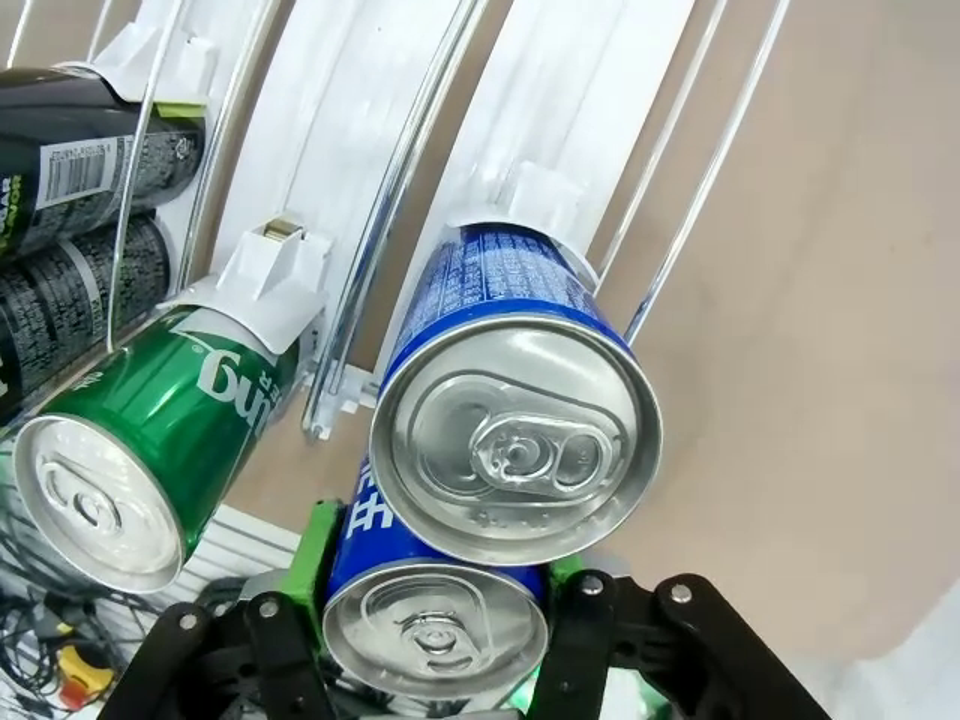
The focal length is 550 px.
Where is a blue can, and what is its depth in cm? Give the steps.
Location: (518, 434)
Endpoints: (392, 361), (661, 446)
Size in pixels = sqrt((661 - 392)^2 + (446 - 361)^2) = 282 px
True size: about 5.0 cm
Depth = focal length * true size / size in pixels = 550 * 5.0 / 282 = 9.8 cm
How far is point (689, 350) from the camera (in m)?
0.24
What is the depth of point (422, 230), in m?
0.21
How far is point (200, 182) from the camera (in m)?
0.19
